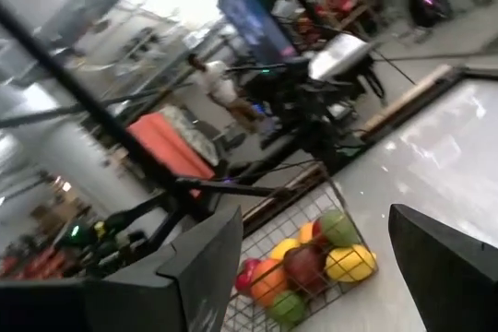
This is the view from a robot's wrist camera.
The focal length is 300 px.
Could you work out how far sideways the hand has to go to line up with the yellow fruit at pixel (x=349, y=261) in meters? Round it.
Right: 0.07 meters.

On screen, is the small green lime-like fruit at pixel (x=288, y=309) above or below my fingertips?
Below.

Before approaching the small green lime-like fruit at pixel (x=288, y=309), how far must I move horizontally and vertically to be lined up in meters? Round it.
Left: 0.01 meters and down: 0.28 meters.

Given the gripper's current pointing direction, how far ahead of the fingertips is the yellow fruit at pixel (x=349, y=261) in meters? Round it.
0.25 meters.

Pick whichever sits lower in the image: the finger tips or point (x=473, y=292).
Point (x=473, y=292).

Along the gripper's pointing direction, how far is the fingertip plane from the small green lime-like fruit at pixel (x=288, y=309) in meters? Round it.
0.23 meters.

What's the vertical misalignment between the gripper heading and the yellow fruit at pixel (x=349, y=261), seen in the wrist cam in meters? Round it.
Down: 0.21 meters.

